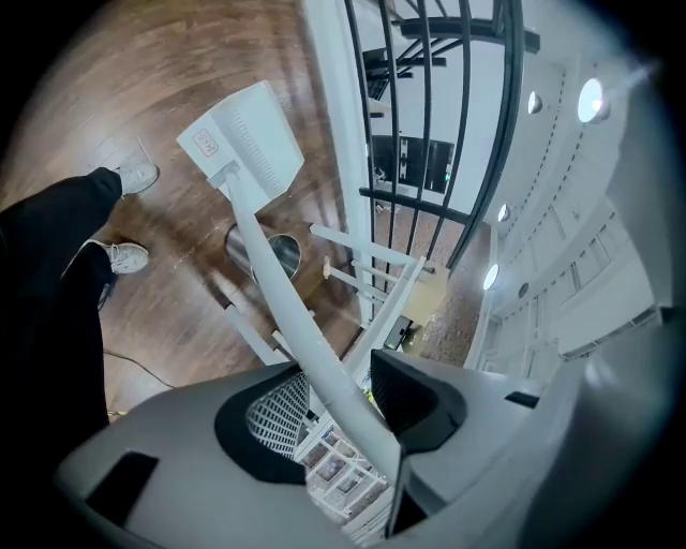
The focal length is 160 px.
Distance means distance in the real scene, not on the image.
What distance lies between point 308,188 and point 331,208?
0.307 m

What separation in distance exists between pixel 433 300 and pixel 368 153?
1.023 m

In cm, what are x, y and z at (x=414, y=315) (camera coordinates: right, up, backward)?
(37.4, -23.0, -79.0)

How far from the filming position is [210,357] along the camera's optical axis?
0.936m

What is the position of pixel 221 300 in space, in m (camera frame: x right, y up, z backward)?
(-0.769, -0.184, -0.879)

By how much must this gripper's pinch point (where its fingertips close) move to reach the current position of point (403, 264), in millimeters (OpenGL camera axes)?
(312, 93, -710)

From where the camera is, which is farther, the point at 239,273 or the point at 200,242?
the point at 239,273

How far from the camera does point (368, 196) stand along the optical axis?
4.107 ft

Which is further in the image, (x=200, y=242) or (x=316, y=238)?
(x=316, y=238)

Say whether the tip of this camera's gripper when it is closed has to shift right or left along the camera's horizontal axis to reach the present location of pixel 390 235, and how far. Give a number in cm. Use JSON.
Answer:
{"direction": "right", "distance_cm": 47.2}

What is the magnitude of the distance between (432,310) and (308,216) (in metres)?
1.013

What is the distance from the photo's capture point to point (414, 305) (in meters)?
0.770

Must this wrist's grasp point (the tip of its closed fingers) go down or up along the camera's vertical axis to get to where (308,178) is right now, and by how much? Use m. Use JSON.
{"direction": "up", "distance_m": 0.688}

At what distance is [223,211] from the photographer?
2.276ft

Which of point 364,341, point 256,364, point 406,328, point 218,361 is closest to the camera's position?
point 364,341

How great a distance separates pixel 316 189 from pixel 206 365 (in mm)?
1584

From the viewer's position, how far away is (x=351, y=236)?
100.8cm

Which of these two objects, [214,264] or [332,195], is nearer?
[214,264]

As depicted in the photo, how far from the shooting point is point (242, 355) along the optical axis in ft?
3.891

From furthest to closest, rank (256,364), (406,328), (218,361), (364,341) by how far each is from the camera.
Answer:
(256,364)
(218,361)
(406,328)
(364,341)

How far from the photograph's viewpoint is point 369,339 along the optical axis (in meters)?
0.643

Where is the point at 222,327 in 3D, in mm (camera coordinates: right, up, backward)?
(-838, -390, -946)

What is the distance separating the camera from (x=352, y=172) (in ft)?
3.624

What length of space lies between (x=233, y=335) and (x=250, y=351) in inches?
11.73

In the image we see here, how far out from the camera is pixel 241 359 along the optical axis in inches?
46.87

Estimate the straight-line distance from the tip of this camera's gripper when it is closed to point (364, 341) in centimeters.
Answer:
59.3

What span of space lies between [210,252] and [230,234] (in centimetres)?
15.0
